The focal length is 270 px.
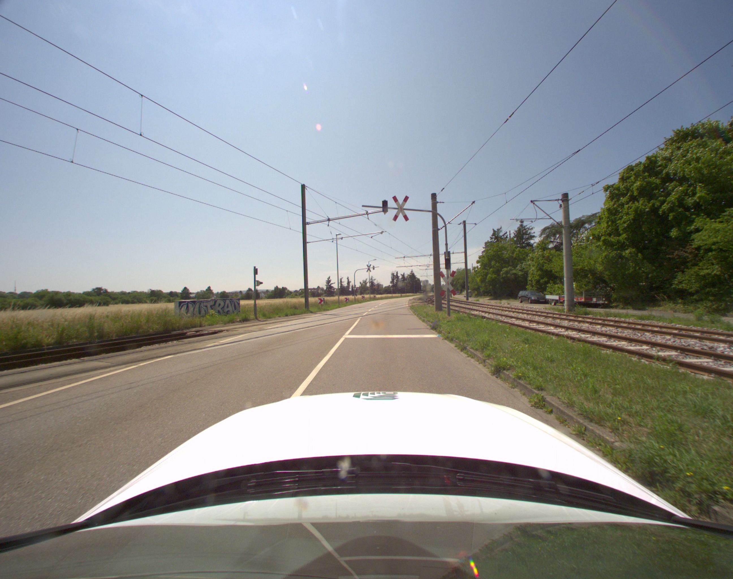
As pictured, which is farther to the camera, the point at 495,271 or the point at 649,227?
the point at 495,271

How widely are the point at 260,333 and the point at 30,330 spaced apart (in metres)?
6.68

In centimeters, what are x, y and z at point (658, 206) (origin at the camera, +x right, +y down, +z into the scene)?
(1801, -503, 1721)

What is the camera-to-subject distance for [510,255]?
45482 millimetres

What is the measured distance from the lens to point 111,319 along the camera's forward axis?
39.0 feet

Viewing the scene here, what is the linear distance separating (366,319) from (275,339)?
653cm

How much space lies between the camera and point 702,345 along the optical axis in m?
6.57

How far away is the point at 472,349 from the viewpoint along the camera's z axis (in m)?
6.38

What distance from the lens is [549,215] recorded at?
16927 mm

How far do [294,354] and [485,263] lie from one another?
47.8m

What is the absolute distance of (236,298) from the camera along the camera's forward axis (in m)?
18.3

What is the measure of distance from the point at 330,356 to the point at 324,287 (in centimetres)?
1921

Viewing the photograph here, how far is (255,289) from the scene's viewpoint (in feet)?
56.5

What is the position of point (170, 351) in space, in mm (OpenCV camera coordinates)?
(-5406, 1698, 7366)

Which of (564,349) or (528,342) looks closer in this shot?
(564,349)

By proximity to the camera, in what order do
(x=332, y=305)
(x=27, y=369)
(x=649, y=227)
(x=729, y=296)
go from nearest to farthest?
1. (x=27, y=369)
2. (x=729, y=296)
3. (x=649, y=227)
4. (x=332, y=305)

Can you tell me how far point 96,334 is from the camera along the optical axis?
10110mm

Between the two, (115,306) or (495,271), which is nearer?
(115,306)

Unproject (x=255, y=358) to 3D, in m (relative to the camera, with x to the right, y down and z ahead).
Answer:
(-2.71, 1.61, 6.38)

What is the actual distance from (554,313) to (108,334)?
71.8ft

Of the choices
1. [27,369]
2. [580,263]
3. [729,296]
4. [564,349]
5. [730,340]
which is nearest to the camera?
[564,349]

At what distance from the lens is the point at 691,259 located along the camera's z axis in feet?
51.7

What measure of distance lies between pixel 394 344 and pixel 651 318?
12.0m
